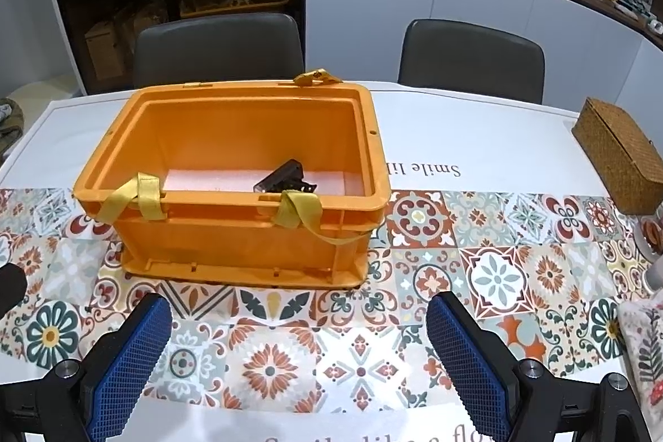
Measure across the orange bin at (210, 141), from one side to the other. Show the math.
Real size ~ 23.5 cm
Edge pixels: (229, 283), (234, 83)
Size in the image = sqrt((234 - 229)**2 + (283 - 83)**2) = 200 px
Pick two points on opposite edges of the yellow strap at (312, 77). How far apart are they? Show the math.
Real size ~ 4.7 cm
Edge pixels: (293, 79), (333, 75)
Size in the image = sqrt((333 - 293)**2 + (79 - 75)**2) = 40 px
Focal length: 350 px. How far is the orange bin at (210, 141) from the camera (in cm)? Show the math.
Depth = focal length * real size / size in the image = 350 * 23.5 / 200 = 41.1 cm
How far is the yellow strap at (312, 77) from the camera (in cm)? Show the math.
Depth = focal length * real size / size in the image = 350 * 4.7 / 40 = 41.1 cm
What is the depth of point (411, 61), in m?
0.65
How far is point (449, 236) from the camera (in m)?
0.43
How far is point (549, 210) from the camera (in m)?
0.45
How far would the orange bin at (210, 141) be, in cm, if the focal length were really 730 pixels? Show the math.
Depth = focal length * real size / size in the image = 730 * 23.5 / 200 = 85.8 cm
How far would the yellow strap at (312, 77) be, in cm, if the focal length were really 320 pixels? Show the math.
Depth = focal length * real size / size in the image = 320 * 4.7 / 40 = 37.6 cm
